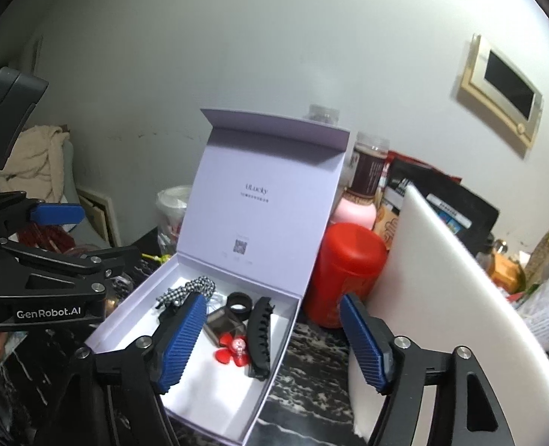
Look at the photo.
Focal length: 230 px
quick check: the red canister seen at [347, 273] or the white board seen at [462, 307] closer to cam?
Looks like the white board.
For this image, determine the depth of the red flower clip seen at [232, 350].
Close to 27 cm.
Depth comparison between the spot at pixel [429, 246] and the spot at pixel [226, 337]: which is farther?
The spot at pixel [226, 337], it's more distant.
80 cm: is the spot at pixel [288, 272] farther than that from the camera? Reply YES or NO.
NO.
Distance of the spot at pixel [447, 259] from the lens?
The spot at pixel [447, 259] sits about 15 cm away.
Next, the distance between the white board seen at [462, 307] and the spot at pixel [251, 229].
I'd say 29 cm.
